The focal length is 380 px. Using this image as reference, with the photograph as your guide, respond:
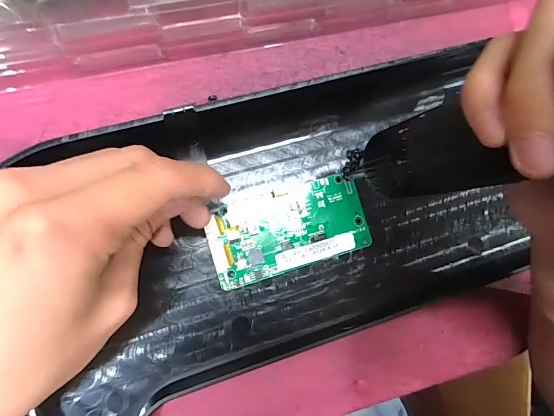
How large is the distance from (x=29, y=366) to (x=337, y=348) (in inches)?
6.59

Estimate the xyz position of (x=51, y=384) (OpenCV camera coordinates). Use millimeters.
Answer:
(-80, 63, 134)

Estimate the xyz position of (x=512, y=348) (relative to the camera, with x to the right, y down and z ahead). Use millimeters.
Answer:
(159, 95, 248)

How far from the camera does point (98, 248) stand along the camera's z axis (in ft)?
0.392

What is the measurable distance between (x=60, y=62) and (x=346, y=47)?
17.4cm

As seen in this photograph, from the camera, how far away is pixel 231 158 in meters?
0.233

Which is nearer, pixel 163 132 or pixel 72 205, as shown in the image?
pixel 72 205

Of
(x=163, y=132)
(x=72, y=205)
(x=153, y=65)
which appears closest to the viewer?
(x=72, y=205)

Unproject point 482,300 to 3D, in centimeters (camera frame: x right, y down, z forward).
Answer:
(13.4, 6.0, 24.1)

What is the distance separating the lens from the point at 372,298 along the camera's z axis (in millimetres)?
233

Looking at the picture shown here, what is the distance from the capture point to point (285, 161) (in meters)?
0.237

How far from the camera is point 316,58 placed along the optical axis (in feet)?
0.832

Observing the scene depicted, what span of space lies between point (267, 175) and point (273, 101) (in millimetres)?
44

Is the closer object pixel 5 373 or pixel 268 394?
pixel 5 373

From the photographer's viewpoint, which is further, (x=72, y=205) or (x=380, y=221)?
(x=380, y=221)

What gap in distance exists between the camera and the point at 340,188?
234mm

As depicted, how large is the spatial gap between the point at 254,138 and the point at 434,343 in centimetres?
17.5

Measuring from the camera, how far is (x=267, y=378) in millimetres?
229

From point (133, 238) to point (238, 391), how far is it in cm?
12.5

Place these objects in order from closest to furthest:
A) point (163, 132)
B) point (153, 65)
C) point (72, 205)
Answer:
point (72, 205) < point (163, 132) < point (153, 65)

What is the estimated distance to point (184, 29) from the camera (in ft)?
0.739

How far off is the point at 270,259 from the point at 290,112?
90 mm

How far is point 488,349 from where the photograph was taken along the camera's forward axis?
0.243 m
